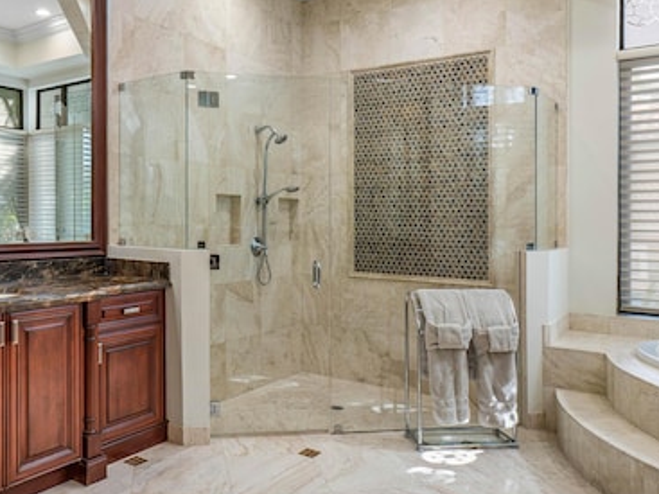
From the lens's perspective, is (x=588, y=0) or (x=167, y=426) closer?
(x=167, y=426)

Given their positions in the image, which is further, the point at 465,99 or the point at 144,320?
the point at 465,99

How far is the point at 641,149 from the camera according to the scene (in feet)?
12.5

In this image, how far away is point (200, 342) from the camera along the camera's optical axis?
3113 mm

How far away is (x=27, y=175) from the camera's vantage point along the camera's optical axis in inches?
112

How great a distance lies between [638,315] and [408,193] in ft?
5.17

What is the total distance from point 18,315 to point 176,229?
1070mm

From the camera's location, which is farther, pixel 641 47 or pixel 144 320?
pixel 641 47

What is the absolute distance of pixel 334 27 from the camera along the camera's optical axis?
15.0ft

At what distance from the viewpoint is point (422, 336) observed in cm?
325

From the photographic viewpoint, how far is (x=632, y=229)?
3.87 metres

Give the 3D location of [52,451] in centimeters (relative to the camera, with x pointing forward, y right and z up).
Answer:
(246, -120, -88)

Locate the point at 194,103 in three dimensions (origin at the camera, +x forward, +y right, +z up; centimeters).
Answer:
(326, -77, 81)

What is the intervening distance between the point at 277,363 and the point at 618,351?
6.30 feet

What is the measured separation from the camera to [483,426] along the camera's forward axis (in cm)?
337

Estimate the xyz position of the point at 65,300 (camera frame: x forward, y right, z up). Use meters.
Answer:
(2.46, -1.15, -0.23)

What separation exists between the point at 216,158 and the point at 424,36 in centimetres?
185

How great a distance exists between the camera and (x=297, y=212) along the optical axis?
372cm

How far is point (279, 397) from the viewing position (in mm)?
3629

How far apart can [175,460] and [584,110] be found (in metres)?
3.18

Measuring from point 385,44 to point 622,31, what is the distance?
1.50 meters
